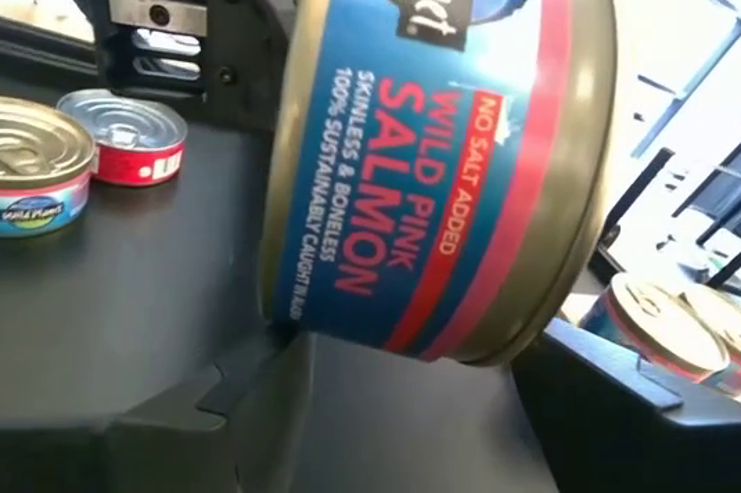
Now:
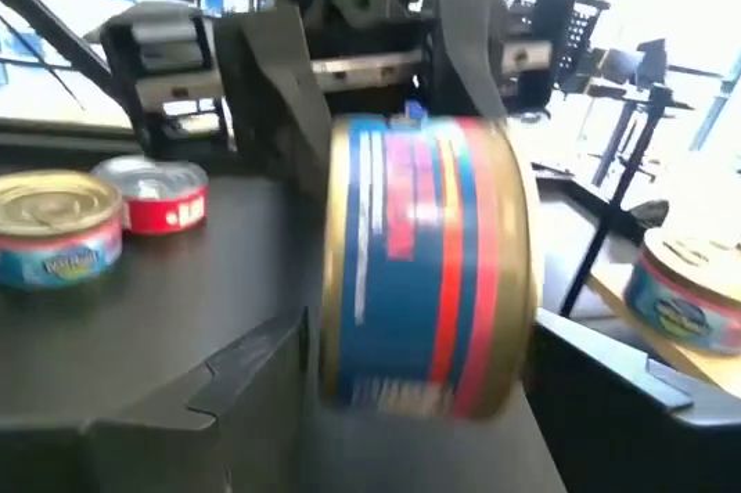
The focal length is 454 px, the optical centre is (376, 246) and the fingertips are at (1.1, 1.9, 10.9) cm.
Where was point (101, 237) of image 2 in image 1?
[70, 190]
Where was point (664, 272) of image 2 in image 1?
[620, 314]
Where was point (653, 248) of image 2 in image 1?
[616, 290]
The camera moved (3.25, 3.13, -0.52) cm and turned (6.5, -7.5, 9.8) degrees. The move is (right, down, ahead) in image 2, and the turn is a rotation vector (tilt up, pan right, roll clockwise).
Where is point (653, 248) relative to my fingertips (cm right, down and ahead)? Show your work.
Same point in image 1: (616, 290)
Lens distortion: small
Corrected for the turn = (616, 290) rotated by (-6.5, 7.5, -9.8) degrees = (711, 297)
Parallax in x = 711 - 653 = 58 px
Pixels from centre = 711 - 376 = 335 px
Depth = (focal length * move right - pixels from centre * move ahead) / parallax = (454 * 3.25 - 335 * (-0.52)) / 58 = (1475.5 - (-174.2)) / 58 = 1649.7 / 58 = 28.4 cm
Right of the camera ~ 17.5 cm
Down from the camera ~ 0.1 cm
From the fingertips = (right, down, depth) - fingertips = (17.5, 0.1, 28.4) - (1.1, 1.9, 10.9) = (16.4, -1.8, 17.5) cm
If I closed now, would that point be between the fingertips? no
